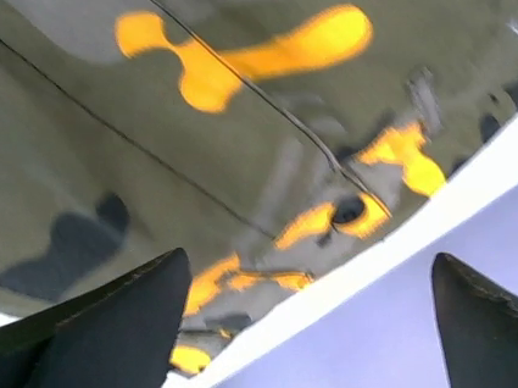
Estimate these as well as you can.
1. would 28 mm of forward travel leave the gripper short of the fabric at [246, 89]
Yes
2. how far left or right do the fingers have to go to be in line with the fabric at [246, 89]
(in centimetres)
Just about 2.4 cm left.
